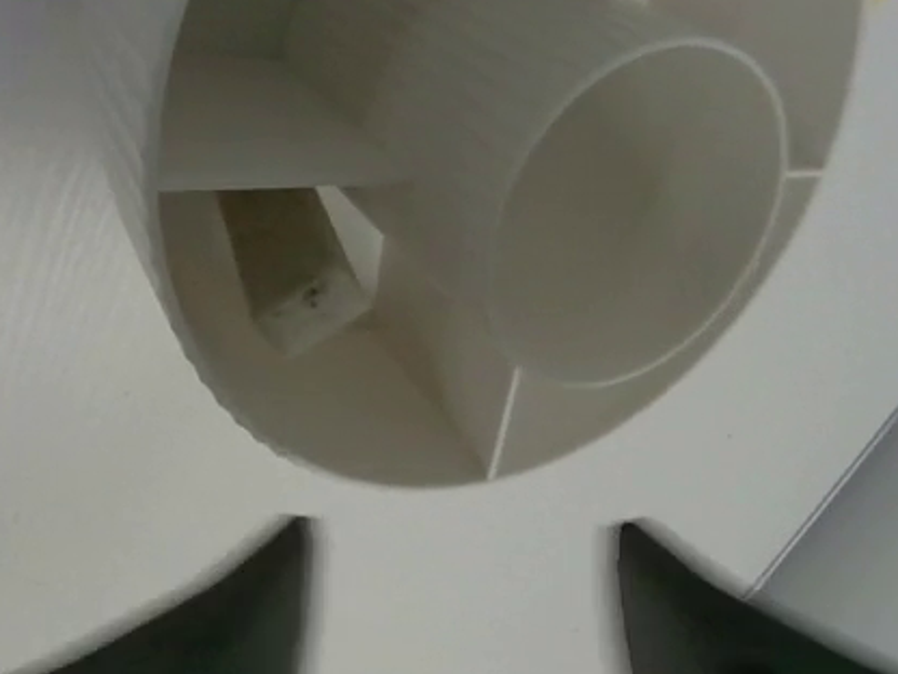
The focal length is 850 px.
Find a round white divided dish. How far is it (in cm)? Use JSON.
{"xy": [640, 210], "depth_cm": 17.6}
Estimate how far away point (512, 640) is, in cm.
43.1
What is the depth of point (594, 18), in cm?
12.6
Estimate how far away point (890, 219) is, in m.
0.380
